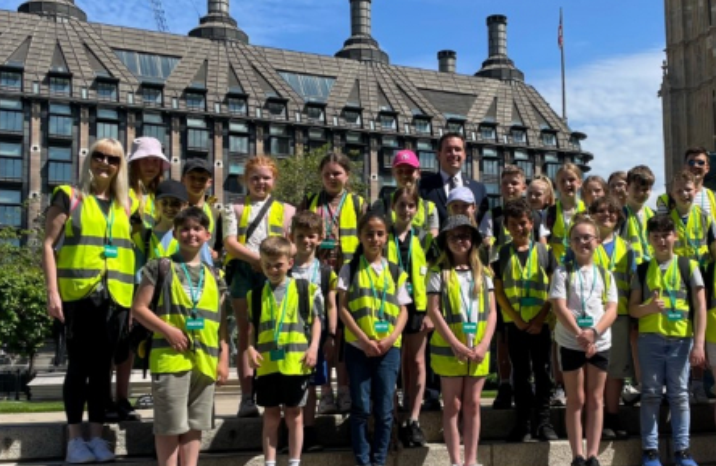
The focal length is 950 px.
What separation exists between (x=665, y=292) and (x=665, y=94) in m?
73.6

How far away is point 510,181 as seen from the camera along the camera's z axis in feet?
27.3

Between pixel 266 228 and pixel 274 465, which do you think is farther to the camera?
pixel 266 228

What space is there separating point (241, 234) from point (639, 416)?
3501mm

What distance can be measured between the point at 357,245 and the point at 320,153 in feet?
164

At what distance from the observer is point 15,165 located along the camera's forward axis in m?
76.6

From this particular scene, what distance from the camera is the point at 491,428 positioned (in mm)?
7396

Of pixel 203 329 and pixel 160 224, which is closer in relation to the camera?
pixel 203 329

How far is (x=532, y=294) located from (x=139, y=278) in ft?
9.23

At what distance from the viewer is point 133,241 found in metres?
6.78

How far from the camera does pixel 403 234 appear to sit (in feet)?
23.5

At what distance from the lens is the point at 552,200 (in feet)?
26.7

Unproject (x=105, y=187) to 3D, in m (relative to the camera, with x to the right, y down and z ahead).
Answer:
(-1.71, -0.30, 6.71)

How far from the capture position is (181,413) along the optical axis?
19.1 ft

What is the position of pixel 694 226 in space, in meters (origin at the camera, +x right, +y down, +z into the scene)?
(2.86, -0.06, 7.85)

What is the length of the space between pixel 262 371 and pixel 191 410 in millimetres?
501

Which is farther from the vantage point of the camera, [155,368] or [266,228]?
[266,228]

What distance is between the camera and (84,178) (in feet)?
22.4

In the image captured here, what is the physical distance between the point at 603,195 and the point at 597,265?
96 cm

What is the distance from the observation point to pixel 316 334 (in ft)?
20.5

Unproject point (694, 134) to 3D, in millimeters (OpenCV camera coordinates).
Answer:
(27112, -7969, 74682)

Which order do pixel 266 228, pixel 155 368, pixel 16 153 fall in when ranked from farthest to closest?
pixel 16 153, pixel 266 228, pixel 155 368

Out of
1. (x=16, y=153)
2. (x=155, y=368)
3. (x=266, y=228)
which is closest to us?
(x=155, y=368)
